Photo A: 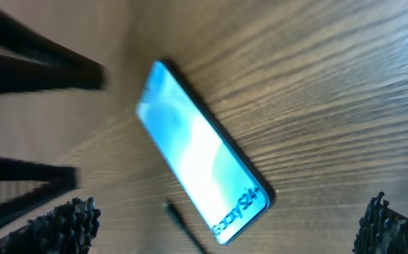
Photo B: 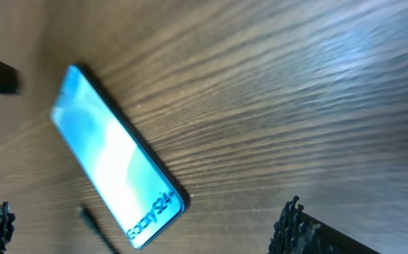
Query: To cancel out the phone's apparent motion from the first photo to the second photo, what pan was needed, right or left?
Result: left
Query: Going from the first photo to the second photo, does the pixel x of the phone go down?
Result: yes
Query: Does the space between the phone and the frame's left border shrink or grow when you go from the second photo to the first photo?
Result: grow
